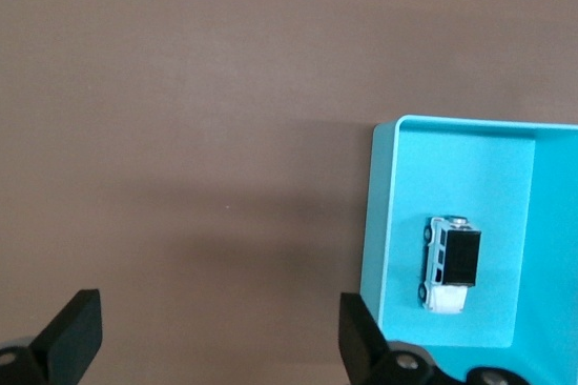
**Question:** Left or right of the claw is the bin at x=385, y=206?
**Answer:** Going by the photo, right.

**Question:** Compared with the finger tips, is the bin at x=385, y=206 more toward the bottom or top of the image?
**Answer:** The bin at x=385, y=206 is closer to the top edge than the finger tips.

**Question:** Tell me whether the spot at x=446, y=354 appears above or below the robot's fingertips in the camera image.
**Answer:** The spot at x=446, y=354 appears below the robot's fingertips in the camera image.

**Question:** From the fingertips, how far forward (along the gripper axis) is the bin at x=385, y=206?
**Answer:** That'd be 29.5 centimetres.

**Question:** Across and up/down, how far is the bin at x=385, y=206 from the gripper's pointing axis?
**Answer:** Move 16.7 centimetres right and 3.3 centimetres down.

